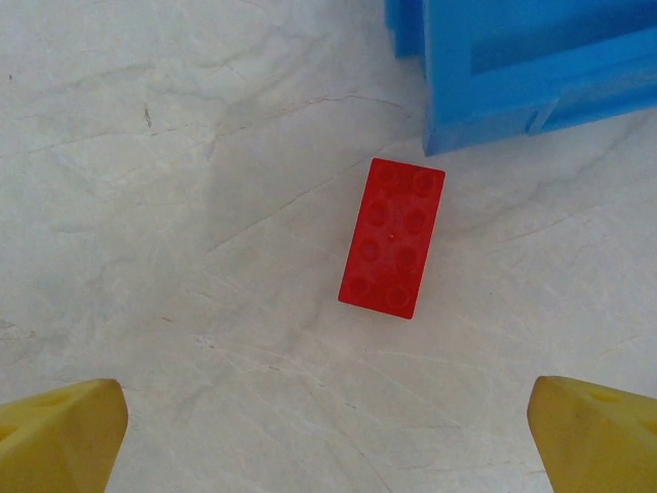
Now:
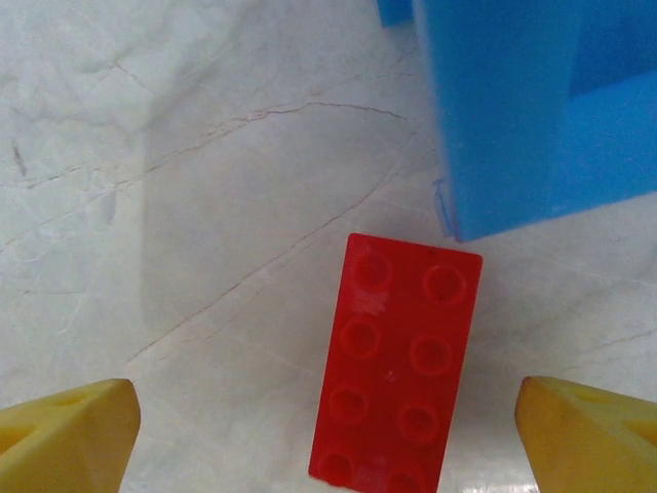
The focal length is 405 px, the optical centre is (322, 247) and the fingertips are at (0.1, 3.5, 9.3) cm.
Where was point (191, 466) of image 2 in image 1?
[247, 322]
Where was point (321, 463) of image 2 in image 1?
[349, 286]
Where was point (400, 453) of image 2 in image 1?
[397, 279]
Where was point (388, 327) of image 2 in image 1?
[393, 205]
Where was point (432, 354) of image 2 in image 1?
[417, 218]
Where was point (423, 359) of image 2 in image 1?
[412, 221]
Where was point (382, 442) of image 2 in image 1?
[386, 272]
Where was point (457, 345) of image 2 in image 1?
[430, 213]
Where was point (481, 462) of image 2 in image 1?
[442, 311]
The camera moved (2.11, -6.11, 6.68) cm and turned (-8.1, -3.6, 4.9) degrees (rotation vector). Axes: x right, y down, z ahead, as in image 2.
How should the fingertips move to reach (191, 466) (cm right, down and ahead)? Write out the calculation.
Same point in image 1: (247, 322)
Lens distortion: small
Corrected for the turn = (247, 322) rotated by (8.1, 3.6, -4.9) degrees = (278, 268)
Disparity in y = 268 - 466 = -198 px
Pixels from centre = 268 - 247 = 21 px
Depth = (focal length · move down - pixels from centre · move ahead) / disparity = (405 · (-6.11) - 21 · 6.68) / (-198) = (-2474.55 - 140.28) / (-198) = -2614.83 / (-198) = 13.2 cm
Right of the camera = (x - centre x) · depth / focal length = (191 - 322) · 13.2 / 405 = -4.3 cm
Down from the camera = (y - centre y) · depth / focal length = (466 - 247) · 13.2 / 405 = 7.1 cm
From the fingertips = (right, down, depth) - fingertips = (-4.3, 7.1, 13.2) - (0.1, 3.5, 9.3) = (-4.4, 3.6, 3.9) cm
Between the fingers? no
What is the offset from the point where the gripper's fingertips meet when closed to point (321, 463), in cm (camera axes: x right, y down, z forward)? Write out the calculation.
Same point in image 1: (349, 286)
Lens distortion: small
Corrected for the turn = (349, 286) rotated by (8.1, 3.6, -4.9) degrees = (375, 225)
Disparity in y = 225 - 463 = -238 px
Pixels from centre = 225 - 247 = -22 px
Depth = (focal length · move down - pixels from centre · move ahead) / disparity = (405 · (-6.11) - (-22) · 6.68) / (-238) = (-2474.55 - (-146.96)) / (-238) = -2327.59 / (-238) = 9.8 cm
Right of the camera = (x - centre x) · depth / focal length = (321 - 322) · 9.8 / 405 = 0.0 cm
Down from the camera = (y - centre y) · depth / focal length = (463 - 247) · 9.8 / 405 = 5.2 cm
From the fingertips = (right, down, depth) - fingertips = (0.0, 5.2, 9.8) - (0.1, 3.5, 9.3) = (-0.1, 1.7, 0.5) cm
Between the fingers? maybe
